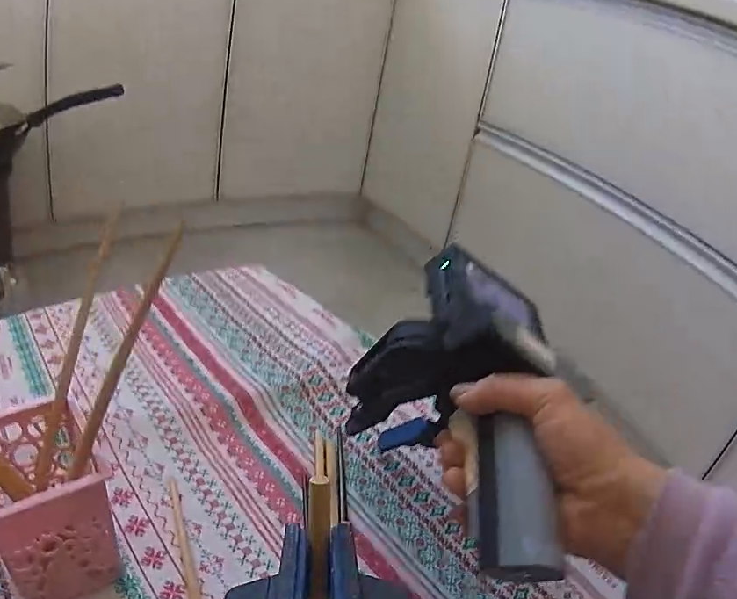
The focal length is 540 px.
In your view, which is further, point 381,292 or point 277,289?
point 381,292

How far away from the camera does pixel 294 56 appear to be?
3.957 feet

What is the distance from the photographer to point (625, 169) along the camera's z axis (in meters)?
0.81

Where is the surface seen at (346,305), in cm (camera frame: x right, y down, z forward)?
(-4.6, 1.2, 115.1)

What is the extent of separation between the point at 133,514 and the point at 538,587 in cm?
29.2

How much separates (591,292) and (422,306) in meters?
0.41

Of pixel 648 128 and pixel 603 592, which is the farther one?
pixel 648 128

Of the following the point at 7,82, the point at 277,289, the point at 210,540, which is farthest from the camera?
the point at 7,82

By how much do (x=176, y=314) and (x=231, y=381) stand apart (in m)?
0.12

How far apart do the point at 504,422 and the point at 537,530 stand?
0.198ft

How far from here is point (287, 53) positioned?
119.3 centimetres

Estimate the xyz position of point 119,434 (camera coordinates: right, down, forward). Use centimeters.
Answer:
(-19.2, 9.9, 37.7)

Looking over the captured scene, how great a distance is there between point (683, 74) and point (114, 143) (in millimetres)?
1110

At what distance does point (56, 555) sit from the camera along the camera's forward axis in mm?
235

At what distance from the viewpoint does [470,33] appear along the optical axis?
1.05 meters

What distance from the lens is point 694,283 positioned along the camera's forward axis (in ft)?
2.36

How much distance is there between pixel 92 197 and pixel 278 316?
0.83 meters

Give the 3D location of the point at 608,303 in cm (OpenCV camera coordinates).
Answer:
(41.0, -0.8, 86.8)

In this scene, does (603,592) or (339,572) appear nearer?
(339,572)

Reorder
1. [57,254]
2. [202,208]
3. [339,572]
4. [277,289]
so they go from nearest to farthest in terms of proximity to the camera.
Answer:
[339,572] < [277,289] < [57,254] < [202,208]

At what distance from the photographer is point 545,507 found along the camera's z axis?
221 mm

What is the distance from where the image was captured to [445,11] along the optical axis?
1101 mm

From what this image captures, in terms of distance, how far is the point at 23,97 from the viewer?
0.92m
